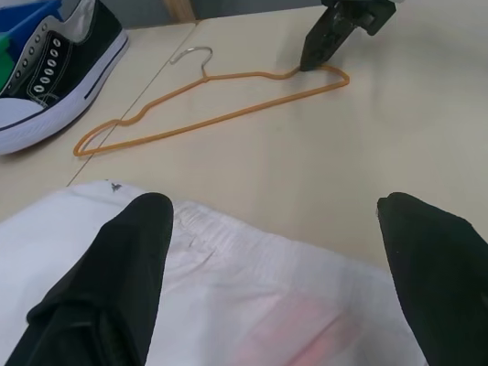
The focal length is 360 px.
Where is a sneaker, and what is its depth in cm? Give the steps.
Position in the image: (66, 63)
Opposite edges: (19, 59), (90, 104)
Span in pixels = sqrt((90 - 19)^2 + (104 - 59)^2) = 84 px
True span ≈ 9.7 cm
Distance from the camera = focal length * true span / span in pixels = 360 * 9.7 / 84 = 41.6 cm
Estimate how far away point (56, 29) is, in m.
0.454
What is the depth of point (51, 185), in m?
0.341
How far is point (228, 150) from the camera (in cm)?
30.8
